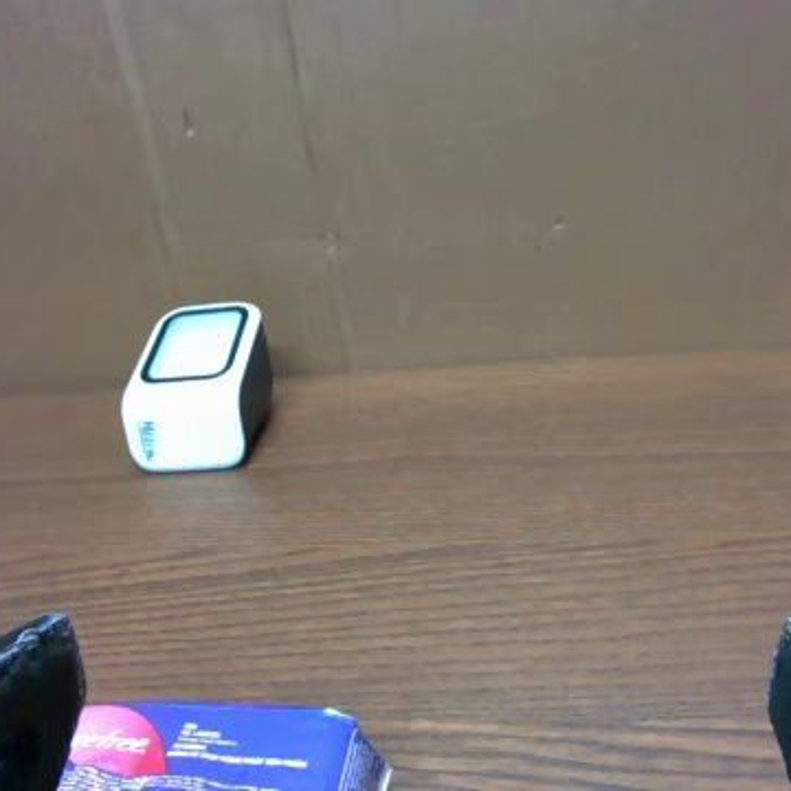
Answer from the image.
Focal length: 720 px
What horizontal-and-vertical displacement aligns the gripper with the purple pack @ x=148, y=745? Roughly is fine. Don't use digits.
Left by ninety-one millimetres; down by one hundred thirty-three millimetres.
